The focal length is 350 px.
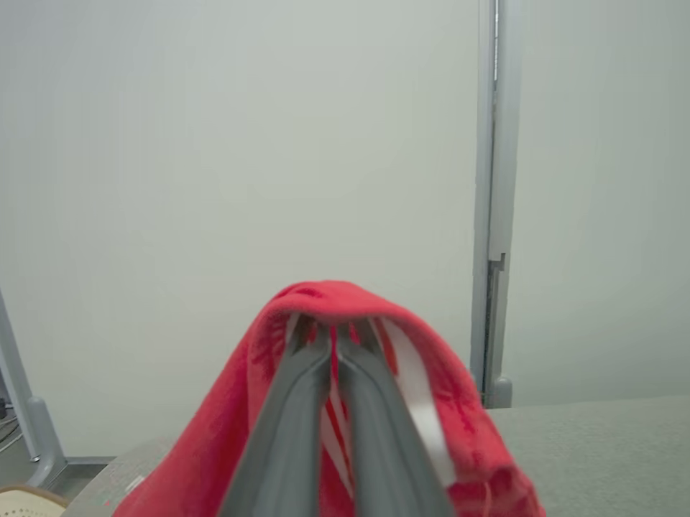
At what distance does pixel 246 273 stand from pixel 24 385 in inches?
22.68

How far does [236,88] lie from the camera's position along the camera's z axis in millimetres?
632

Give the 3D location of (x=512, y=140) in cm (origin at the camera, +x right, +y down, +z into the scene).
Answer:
(29.9, -21.2, 64.3)

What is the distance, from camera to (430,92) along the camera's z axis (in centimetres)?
63.6

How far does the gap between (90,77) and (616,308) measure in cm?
109.1

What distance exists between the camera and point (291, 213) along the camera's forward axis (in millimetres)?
680

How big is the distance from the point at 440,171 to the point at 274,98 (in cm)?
32.7

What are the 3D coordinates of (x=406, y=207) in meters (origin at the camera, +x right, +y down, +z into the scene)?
(0.117, -0.096, 0.679)

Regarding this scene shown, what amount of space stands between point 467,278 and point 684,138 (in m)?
0.46

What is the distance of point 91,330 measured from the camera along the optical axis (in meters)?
0.72

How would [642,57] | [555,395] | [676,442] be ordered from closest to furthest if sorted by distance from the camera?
[676,442], [642,57], [555,395]

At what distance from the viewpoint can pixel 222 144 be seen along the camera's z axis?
652 mm

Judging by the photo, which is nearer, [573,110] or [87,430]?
[573,110]

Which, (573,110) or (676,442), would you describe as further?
(573,110)

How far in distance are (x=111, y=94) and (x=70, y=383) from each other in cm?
61.7

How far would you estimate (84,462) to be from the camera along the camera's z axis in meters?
0.81

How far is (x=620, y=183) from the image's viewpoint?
0.65m

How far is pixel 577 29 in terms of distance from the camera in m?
0.60

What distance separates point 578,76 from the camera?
2.020ft

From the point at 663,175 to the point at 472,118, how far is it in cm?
37.2

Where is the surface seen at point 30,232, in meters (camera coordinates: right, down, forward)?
(-0.624, -0.053, 0.677)

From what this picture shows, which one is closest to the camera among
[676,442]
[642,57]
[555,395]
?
[676,442]
